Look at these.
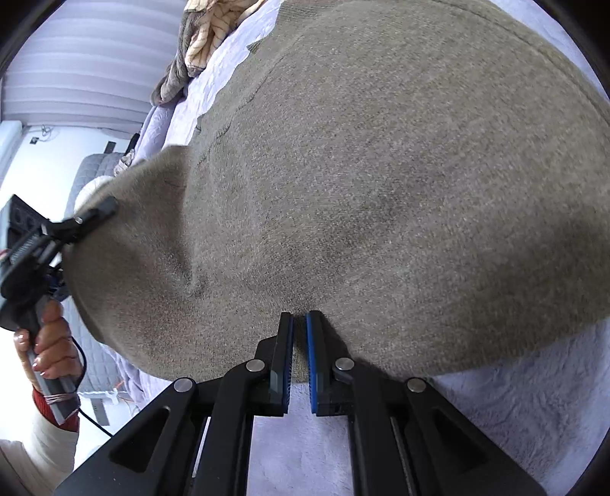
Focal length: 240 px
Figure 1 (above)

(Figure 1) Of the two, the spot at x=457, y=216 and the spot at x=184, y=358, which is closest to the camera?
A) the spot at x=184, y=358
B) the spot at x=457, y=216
B)
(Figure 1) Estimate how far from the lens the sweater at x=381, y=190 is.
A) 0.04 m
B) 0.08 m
B)
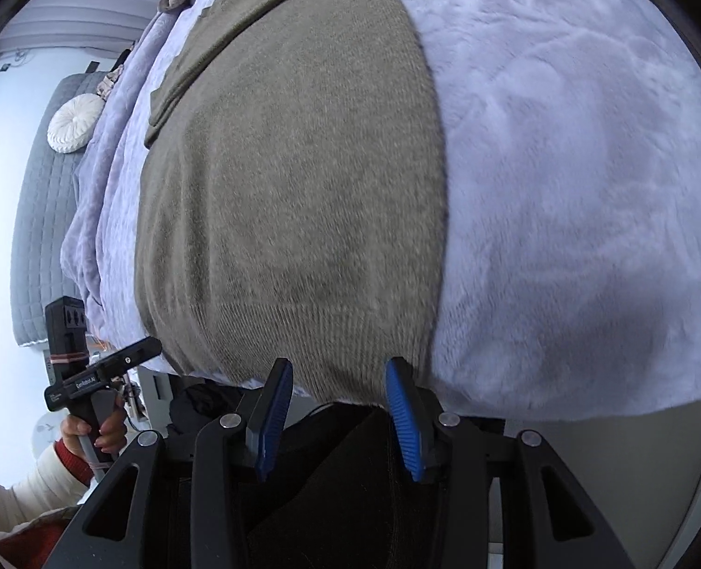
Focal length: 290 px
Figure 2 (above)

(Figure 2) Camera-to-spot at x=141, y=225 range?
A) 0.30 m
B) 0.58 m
A)
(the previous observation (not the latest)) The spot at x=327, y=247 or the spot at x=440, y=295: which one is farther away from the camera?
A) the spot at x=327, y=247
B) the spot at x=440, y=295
A)
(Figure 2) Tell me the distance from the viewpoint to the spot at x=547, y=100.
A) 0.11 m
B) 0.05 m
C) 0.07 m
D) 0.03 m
C)
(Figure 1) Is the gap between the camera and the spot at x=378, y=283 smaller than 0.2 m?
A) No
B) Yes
B)
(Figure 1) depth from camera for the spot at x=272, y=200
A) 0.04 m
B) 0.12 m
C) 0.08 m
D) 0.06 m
B)
